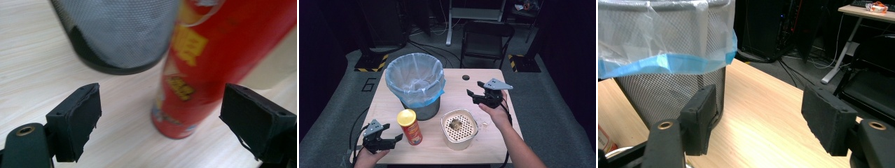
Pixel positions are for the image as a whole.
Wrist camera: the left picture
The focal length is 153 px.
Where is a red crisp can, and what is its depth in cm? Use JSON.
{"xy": [211, 66], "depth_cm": 10.1}
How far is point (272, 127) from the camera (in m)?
0.062
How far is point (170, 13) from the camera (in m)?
0.202
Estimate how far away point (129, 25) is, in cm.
19.0
